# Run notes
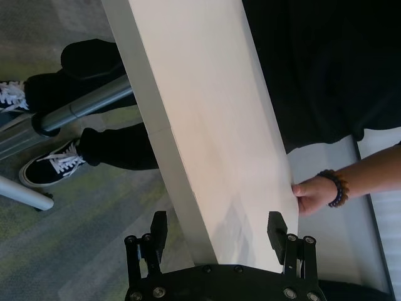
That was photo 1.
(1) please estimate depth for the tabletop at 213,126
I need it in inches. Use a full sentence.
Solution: In this image, the depth of the tabletop at 213,126 is roughly 7.0 inches.
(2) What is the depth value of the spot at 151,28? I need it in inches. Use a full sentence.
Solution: The distance from the camera to the spot at 151,28 is 5.4 inches.
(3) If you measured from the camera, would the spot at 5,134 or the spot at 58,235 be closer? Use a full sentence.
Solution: Depth-wise, of the spot at 5,134 and the spot at 58,235, the nearer is the spot at 5,134.
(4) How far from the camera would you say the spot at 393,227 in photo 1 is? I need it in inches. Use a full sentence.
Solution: The camera sees the spot at 393,227 in photo 1 at a depth of 47.0 inches.
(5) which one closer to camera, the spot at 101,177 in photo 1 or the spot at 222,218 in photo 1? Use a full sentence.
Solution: Comparing how far the spot at 101,177 in photo 1 and the spot at 222,218 in photo 1 are from the camera, the nearer is the spot at 222,218 in photo 1.
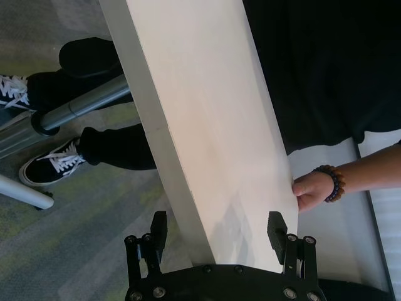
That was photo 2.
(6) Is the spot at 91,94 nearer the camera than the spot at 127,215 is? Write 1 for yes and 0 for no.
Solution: 1
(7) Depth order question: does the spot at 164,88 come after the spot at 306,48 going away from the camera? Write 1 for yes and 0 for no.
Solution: 0
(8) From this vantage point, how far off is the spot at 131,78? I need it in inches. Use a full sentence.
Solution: In camera coordinates, the spot at 131,78 has a depth of 5.4 inches.
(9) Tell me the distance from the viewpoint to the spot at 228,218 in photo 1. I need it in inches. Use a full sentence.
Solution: The distance from the camera to the spot at 228,218 in photo 1 comes out to 6.8 inches.
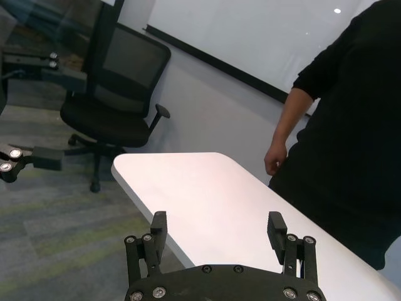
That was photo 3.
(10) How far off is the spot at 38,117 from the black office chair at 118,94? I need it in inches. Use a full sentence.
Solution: The vector from the black office chair at 118,94 to the spot at 38,117 has a length of 33.0 inches.
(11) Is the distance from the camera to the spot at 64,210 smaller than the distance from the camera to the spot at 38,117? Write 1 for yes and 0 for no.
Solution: 1
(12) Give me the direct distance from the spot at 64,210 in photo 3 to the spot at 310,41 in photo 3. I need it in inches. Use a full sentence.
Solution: The distance separating the spot at 64,210 in photo 3 and the spot at 310,41 in photo 3 is roughly 60.4 inches.
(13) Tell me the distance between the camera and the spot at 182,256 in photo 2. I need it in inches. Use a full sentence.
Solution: In camera coordinates, the spot at 182,256 in photo 2 has a depth of 54.8 inches.
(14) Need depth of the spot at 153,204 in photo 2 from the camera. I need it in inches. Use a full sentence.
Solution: By my estimate, the spot at 153,204 in photo 2 is 50.9 inches from the camera.
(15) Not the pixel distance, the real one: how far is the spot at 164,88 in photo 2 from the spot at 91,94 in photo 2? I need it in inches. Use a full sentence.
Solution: The real-world distance between the spot at 164,88 in photo 2 and the spot at 91,94 in photo 2 is approximately 11.1 inches.
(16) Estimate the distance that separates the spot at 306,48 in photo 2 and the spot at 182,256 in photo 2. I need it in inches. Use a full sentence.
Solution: The straight-line distance between the spot at 306,48 in photo 2 and the spot at 182,256 in photo 2 is 49.4 inches.
